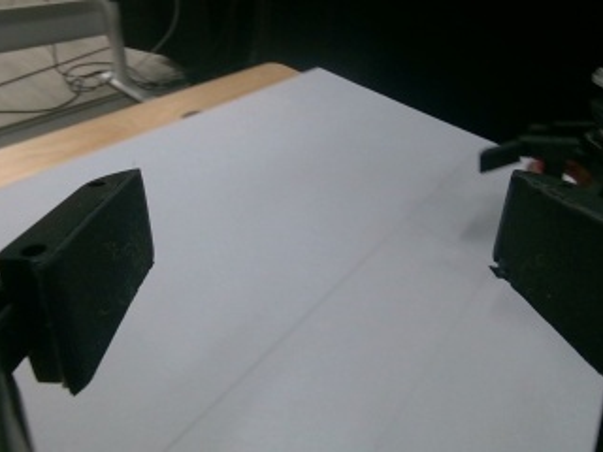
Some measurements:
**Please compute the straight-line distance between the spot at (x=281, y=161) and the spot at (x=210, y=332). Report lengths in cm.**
24.3 cm

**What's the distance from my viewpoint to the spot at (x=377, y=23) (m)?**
1.277 m

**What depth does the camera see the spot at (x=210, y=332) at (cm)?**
29.4 cm

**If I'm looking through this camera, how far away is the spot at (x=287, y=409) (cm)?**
26.0 cm

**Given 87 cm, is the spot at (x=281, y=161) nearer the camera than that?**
yes

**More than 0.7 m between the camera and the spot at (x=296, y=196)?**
no

